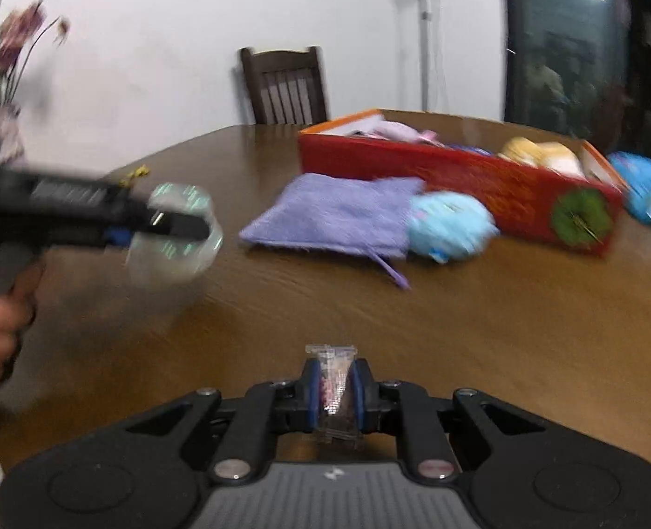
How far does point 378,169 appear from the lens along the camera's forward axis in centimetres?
31.4

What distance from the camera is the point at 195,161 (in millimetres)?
591

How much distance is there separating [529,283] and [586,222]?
0.091 meters

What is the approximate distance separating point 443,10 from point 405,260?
5.841ft

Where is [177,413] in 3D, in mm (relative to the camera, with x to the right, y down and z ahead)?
(-40, 39, 81)

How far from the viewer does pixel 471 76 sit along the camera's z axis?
149.5 cm

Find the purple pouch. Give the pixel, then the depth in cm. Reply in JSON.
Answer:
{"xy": [335, 215], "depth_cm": 25.8}

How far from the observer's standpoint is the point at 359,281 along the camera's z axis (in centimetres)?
23.6

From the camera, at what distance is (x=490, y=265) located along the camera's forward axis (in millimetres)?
241

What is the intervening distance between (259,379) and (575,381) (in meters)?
0.171

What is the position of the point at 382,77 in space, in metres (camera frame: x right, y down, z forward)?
(0.285, -0.971, 1.591)

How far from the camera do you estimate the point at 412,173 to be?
29.8 centimetres

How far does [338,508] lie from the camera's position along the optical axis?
44 millimetres

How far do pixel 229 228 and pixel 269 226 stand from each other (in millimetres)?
69

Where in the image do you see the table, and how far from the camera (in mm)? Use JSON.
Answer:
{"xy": [498, 322], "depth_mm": 190}

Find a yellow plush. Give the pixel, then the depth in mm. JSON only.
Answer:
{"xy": [540, 155], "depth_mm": 358}

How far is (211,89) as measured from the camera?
0.836 metres

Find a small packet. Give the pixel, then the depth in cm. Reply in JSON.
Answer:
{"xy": [335, 392], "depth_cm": 12.3}

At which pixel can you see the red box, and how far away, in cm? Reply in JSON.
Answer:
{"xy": [475, 183], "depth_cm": 27.2}

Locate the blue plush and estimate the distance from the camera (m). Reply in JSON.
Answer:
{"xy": [451, 225], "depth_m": 0.232}

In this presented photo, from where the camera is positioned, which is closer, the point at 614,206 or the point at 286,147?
the point at 614,206

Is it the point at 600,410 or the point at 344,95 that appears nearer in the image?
the point at 600,410

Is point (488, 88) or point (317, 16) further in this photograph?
point (488, 88)
